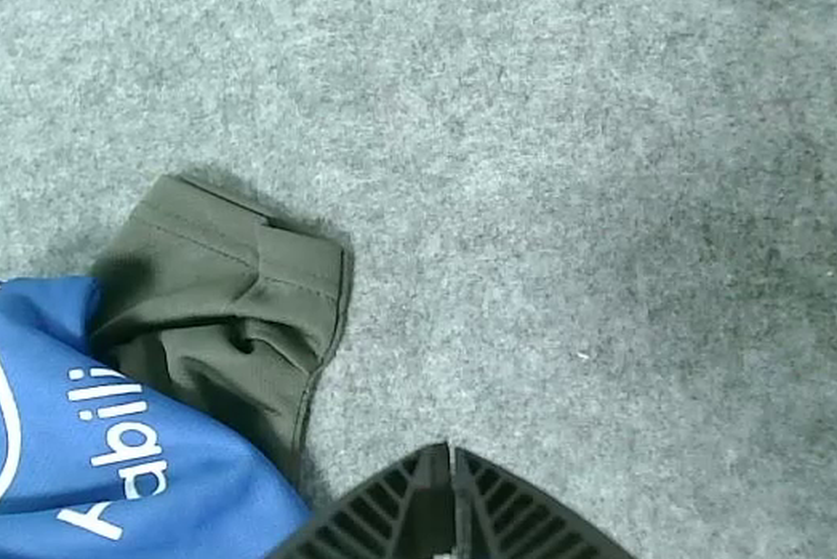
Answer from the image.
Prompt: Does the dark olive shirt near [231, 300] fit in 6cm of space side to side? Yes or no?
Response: No

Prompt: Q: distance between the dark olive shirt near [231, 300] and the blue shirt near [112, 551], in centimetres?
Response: 7.9cm

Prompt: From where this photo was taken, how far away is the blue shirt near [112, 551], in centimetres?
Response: 20.2cm

